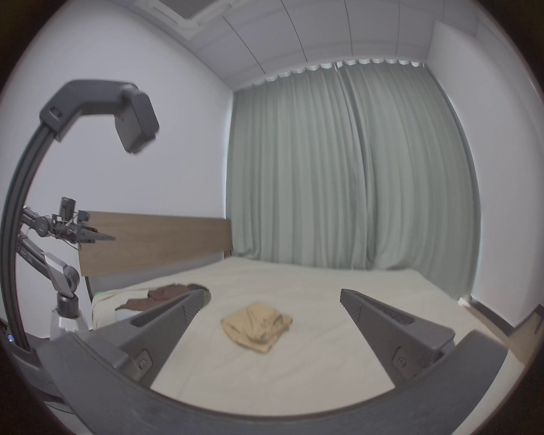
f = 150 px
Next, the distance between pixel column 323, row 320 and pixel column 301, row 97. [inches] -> 83 in
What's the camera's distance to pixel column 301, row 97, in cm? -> 144 cm
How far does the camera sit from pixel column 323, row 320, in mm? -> 558 mm
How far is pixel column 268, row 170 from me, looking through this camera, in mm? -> 1605 mm
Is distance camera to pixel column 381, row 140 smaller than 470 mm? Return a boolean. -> False
